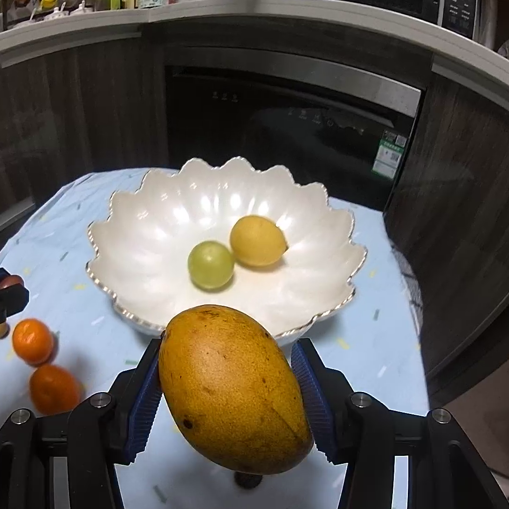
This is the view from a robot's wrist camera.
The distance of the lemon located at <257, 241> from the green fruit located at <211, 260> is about 2.1 in.
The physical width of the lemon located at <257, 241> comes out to 2.3 in.
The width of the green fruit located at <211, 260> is 1.8 in.
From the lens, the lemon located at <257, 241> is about 11.5 in away.
